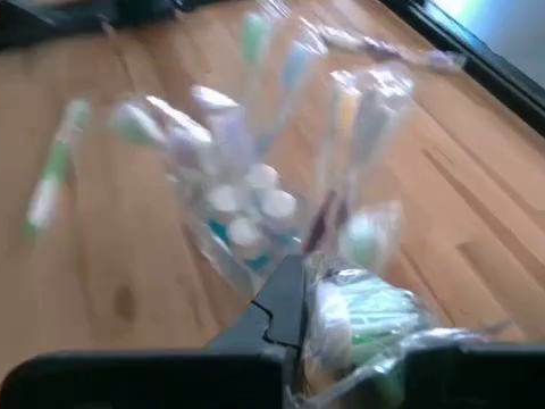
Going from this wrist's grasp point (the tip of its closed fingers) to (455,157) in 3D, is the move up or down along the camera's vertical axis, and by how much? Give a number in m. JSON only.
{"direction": "up", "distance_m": 0.069}

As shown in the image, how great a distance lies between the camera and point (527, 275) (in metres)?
0.311

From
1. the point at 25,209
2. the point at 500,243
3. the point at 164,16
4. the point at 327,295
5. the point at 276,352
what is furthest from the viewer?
the point at 164,16

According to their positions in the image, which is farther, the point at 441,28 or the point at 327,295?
the point at 441,28

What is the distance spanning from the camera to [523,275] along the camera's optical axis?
31.1cm

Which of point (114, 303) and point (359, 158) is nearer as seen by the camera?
point (359, 158)

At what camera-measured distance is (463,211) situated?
0.351 meters

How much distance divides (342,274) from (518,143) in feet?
1.349

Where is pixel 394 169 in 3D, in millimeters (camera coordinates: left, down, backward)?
(-129, -37, -384)

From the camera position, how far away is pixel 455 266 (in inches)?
12.57

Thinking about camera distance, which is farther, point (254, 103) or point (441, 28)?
point (441, 28)

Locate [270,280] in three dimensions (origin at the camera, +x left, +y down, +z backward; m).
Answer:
(0.000, 0.018, -0.086)

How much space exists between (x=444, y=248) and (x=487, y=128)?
0.176m

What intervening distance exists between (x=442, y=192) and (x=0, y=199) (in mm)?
450

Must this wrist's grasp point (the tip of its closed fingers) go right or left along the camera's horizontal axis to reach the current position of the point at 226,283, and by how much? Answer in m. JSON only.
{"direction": "left", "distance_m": 0.052}

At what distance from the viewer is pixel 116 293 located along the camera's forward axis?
316mm

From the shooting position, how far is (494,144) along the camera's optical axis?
399mm

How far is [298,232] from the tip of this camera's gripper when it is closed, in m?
0.140

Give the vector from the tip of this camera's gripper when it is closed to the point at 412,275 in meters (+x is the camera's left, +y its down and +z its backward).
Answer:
(-0.109, 0.044, -0.207)

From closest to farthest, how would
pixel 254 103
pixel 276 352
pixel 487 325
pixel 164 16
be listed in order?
pixel 276 352 < pixel 487 325 < pixel 254 103 < pixel 164 16

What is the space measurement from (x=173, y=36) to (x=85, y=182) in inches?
10.72

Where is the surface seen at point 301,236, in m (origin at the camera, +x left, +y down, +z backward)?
(-0.020, 0.022, -0.247)

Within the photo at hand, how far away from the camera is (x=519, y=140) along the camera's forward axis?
0.400 meters

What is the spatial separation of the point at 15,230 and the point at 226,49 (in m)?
0.344

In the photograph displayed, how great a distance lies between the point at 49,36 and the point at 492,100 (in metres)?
0.608

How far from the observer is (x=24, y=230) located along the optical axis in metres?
0.356

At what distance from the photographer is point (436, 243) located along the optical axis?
1.093 ft
